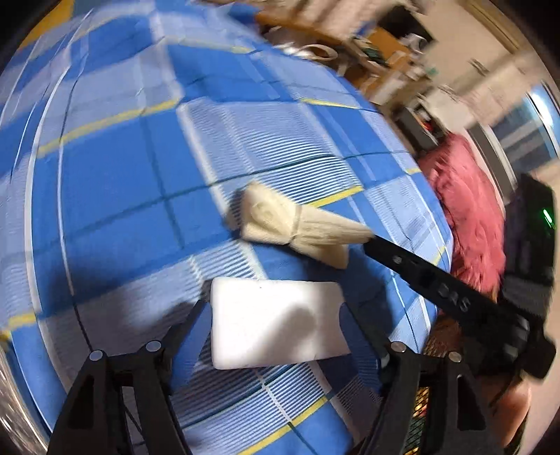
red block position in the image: not in this picture
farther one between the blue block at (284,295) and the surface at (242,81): no blue block in this image
camera depth of the surface at (175,307): 127 mm
the surface at (311,99) camera depth: 276 mm
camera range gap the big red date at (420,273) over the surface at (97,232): not found
